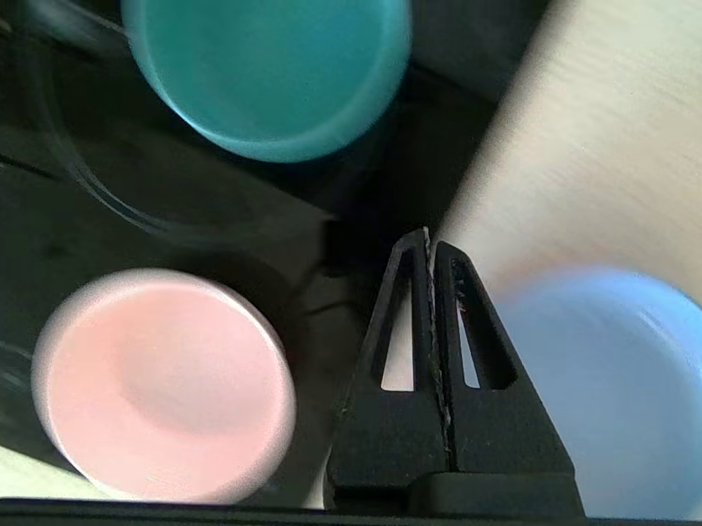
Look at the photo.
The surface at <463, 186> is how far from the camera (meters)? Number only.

0.266

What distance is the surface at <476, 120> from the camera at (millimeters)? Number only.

260

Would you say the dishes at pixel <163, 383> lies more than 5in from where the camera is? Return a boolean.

true

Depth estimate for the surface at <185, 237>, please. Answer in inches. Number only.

10.6

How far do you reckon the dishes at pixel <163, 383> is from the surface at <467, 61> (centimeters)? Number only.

24.6

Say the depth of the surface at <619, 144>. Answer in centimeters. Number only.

26.3

